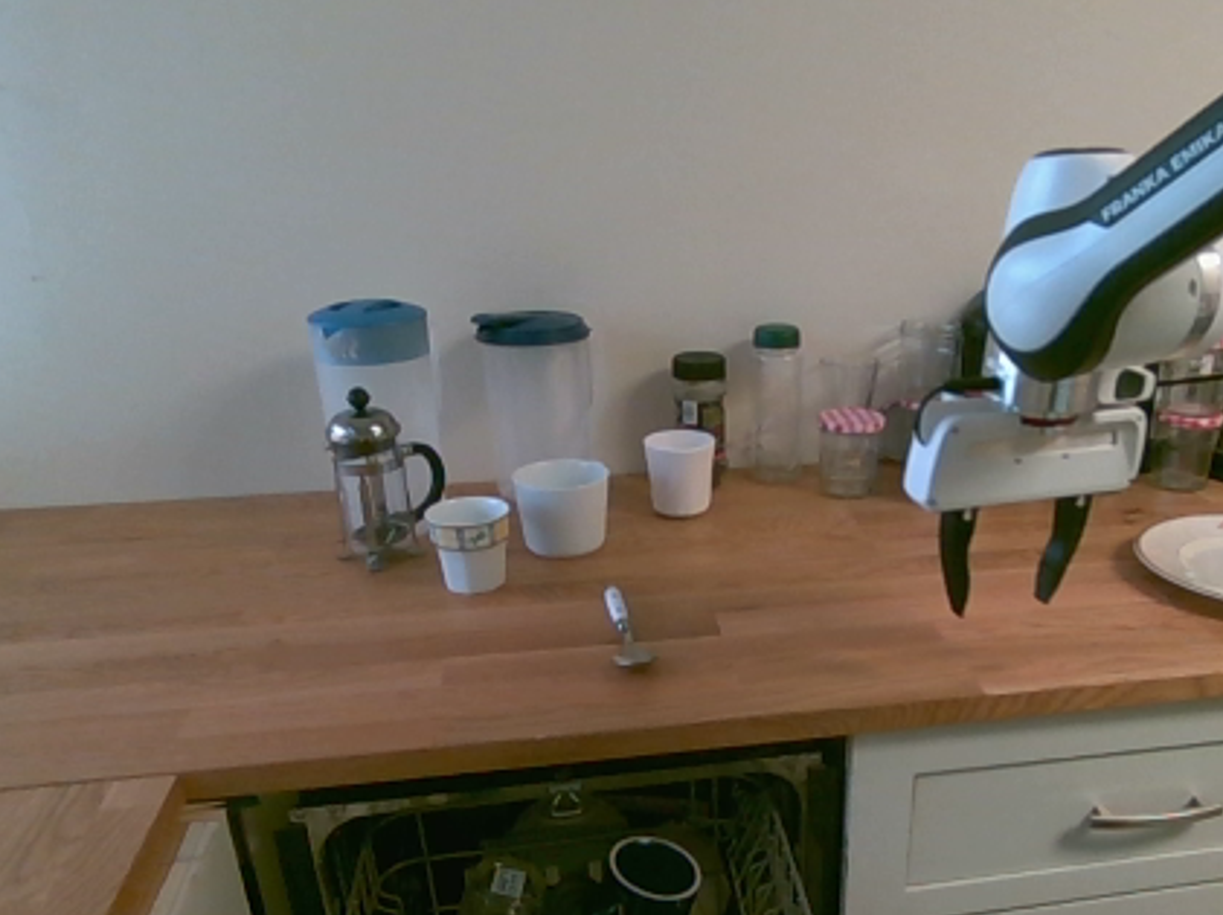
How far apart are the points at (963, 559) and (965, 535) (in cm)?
2.0
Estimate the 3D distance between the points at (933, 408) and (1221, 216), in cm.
26.8
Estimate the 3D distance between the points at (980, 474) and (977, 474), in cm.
0.3
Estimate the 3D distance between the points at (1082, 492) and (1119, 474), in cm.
3.5
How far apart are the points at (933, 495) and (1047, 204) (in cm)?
21.3
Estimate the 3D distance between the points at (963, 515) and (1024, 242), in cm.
24.1
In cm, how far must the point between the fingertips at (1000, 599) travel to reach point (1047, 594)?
4.0
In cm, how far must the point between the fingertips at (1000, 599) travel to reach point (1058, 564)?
5.4
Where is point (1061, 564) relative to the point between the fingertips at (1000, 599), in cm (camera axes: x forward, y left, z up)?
-0.7, -4.8, 2.8
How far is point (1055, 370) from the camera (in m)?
0.711
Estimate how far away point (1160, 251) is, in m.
0.639
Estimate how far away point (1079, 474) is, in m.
0.905
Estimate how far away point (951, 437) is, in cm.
84.6
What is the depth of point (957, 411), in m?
0.847
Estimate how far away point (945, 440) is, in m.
0.846
